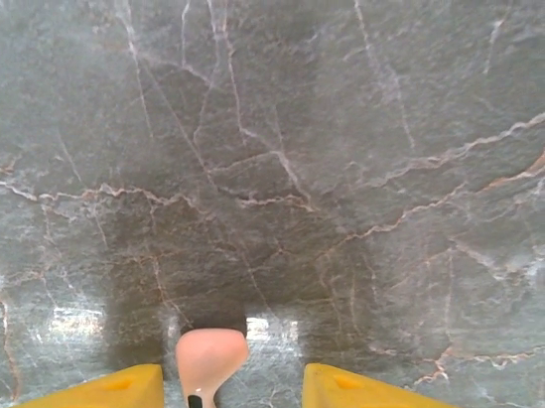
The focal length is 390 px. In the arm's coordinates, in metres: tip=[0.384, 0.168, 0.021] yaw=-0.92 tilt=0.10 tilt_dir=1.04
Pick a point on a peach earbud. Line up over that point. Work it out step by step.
Peach earbud: pixel (210, 354)
Where the gripper would land: (232, 380)
Offset right in the picture ≈ -0.006 m
Offset up in the picture ≈ 0.008 m
Picture right, in the arm's axes = (cos(yaw), sin(yaw)) = (cos(-0.92), sin(-0.92)) = (0.606, -0.796)
Picture up, in the arm's axes = (-sin(yaw), cos(yaw)) = (0.796, 0.606)
Move = offset right * picture right + offset up * picture up = -0.006 * (0.606, -0.796) + 0.008 * (0.796, 0.606) = (0.003, 0.010) m
Goal = tip + move = (0.384, 0.168) + (0.003, 0.010) = (0.387, 0.178) m
Distance to move = sqrt(0.003^2 + 0.010^2) = 0.010 m
Lined up before moving (within 0.02 m)? 0.010 < 0.02, so yes
